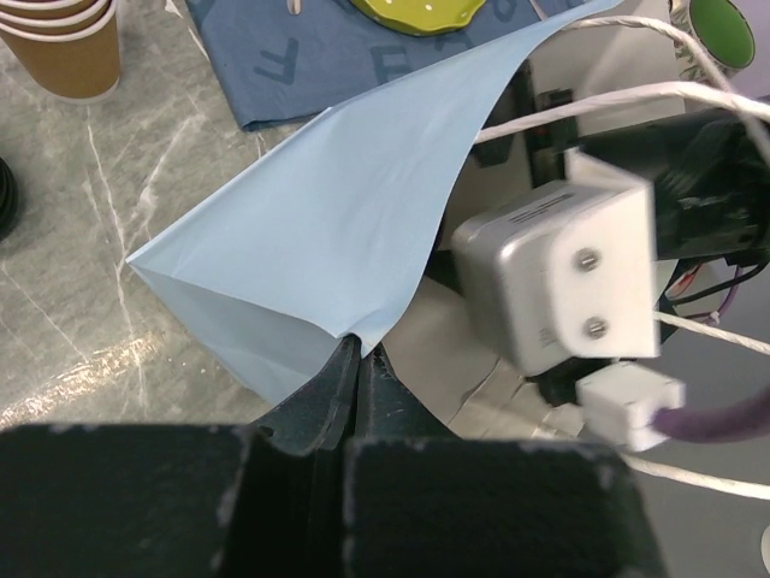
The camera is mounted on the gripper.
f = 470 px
**Question:** How far does the hand have to reach forward to get level with the blue placemat at (284, 66)? Reply in plain English.
**Answer:** Approximately 0.362 m.

**Question:** Operator question: is the blue placemat at (284, 66) to the gripper's left in this view? Write 1 for yes and 0 for no.
**Answer:** 1

**Question:** Along the viewing direction, how far away is the pale blue paper bag at (303, 255)? Reply in plain English.
**Answer:** The camera is 0.169 m from the pale blue paper bag at (303, 255).

